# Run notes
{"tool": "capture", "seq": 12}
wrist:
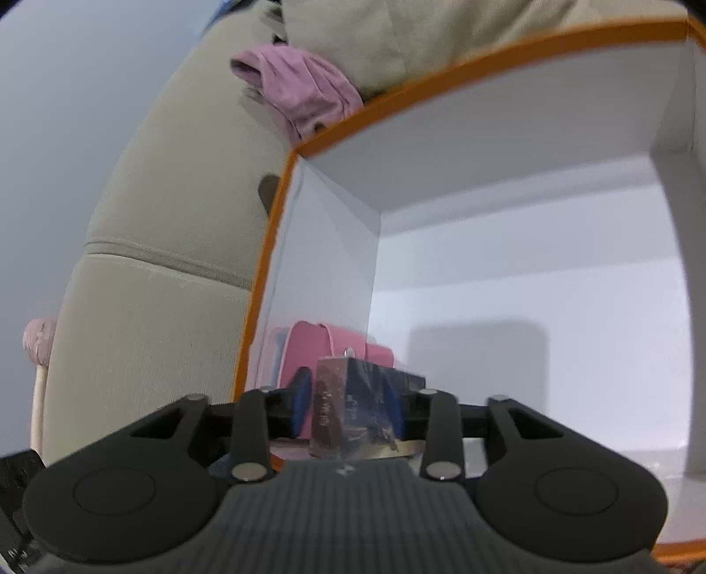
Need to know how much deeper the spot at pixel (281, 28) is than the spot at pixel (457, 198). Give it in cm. 21.8
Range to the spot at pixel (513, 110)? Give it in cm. 15.5
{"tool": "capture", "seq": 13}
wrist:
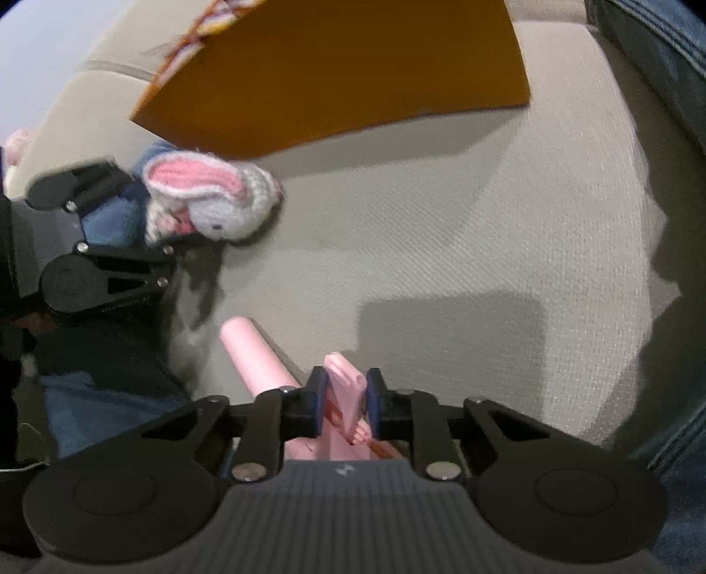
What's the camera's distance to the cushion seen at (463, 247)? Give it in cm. 14.0
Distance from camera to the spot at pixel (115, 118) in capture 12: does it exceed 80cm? No.
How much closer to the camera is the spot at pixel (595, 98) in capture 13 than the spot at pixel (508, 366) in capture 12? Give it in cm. 8.0
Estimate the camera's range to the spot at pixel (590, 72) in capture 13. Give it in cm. 11.8
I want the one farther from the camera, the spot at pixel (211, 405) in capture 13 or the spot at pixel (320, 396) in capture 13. spot at pixel (320, 396) in capture 13
